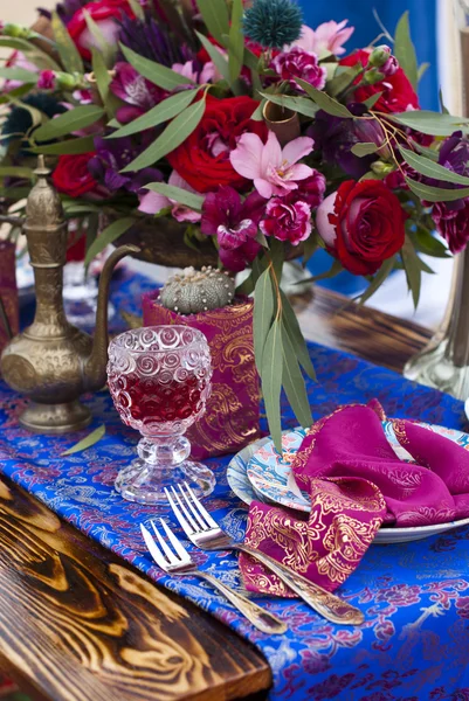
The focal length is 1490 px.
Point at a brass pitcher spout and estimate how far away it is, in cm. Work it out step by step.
Pixel: (102, 323)
Opposite edges: (90, 390), (121, 245)
Apparent size = √((121 - 90)² + (390 - 245)²) = 148 px
Actual size ≈ 12.7 cm
Distance from the camera = focal length · actual size / apparent size = 1490 · 12.7 / 148 = 127.9 cm
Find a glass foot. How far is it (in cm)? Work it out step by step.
Pixel: (161, 478)
Opposite edges: (115, 484), (214, 477)
Apparent size = √((214 - 115)² + (484 - 477)²) = 99 px
Actual size ≈ 7.9 cm
Distance from the camera = focal length · actual size / apparent size = 1490 · 7.9 / 99 = 118.9 cm
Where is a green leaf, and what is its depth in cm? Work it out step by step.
Pixel: (273, 381)
Opposite edges: (274, 321), (278, 451)
Apparent size = √((278 - 274)² + (451 - 321)²) = 130 px
Actual size ≈ 10.1 cm
Distance from the camera = focal length · actual size / apparent size = 1490 · 10.1 / 130 = 115.8 cm
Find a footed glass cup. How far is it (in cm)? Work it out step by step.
Pixel: (161, 405)
Opposite edges: (159, 326), (161, 501)
Apparent size = √((161 - 159)² + (501 - 326)²) = 175 px
Actual size ≈ 13.7 cm
Distance from the camera = focal length · actual size / apparent size = 1490 · 13.7 / 175 = 116.6 cm
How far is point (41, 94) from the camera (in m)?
1.433
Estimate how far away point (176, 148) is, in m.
1.288
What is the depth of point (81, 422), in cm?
131.0
